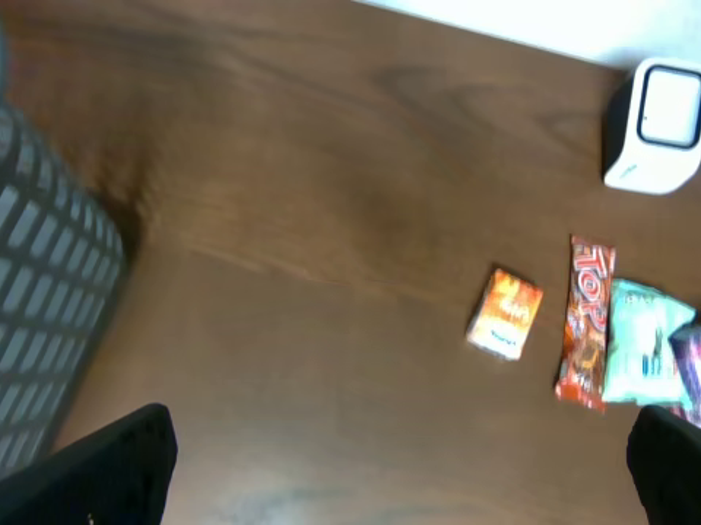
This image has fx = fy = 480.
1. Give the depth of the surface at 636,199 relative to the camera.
Measured from the camera, the surface at 636,199 is 20.4 in away.
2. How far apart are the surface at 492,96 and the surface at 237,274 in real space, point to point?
From the surface at 492,96 to the surface at 237,274 it is 14.0 in.
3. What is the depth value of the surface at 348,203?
From the viewpoint of this photo, the surface at 348,203 is 20.1 in away.
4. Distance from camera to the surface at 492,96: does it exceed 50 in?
no
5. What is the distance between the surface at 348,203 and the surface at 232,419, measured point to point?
The straight-line distance between the surface at 348,203 and the surface at 232,419 is 9.5 in.
